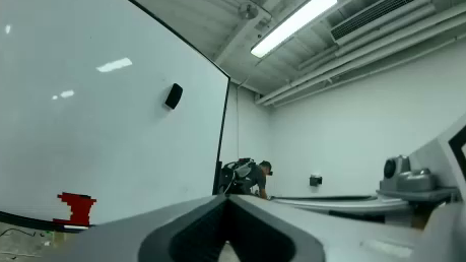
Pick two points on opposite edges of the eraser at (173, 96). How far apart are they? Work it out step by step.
Real span ~ 11.3 cm
Edges: (168, 109), (178, 84)
Apparent span = sqrt((178 - 168)**2 + (109 - 84)**2) = 27 px
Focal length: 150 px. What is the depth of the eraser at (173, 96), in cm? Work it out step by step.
Distance from the camera = focal length * real span / apparent span = 150 * 11.3 / 27 = 62.8 cm
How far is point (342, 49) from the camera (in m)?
1.516
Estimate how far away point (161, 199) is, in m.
0.531
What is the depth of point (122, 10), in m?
0.428
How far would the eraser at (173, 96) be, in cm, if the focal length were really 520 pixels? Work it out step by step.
Distance from the camera = focal length * real span / apparent span = 520 * 11.3 / 27 = 217.6 cm
